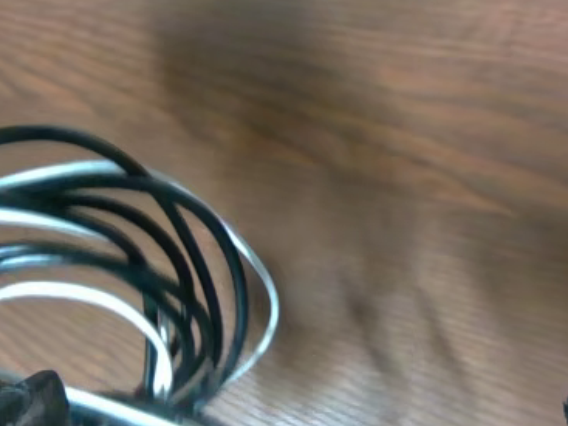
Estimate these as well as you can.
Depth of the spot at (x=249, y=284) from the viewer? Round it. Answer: roughly 27 cm
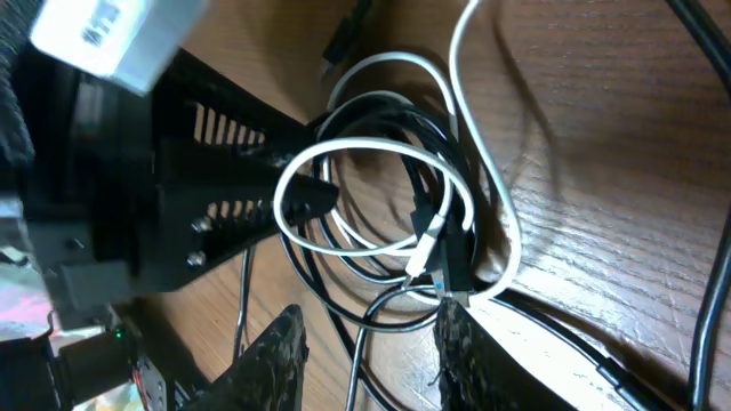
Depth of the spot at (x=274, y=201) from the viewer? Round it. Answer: roughly 14 cm
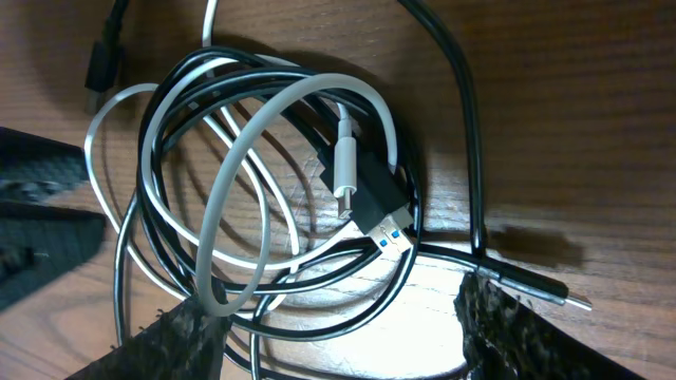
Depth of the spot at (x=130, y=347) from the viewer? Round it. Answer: roughly 6 cm
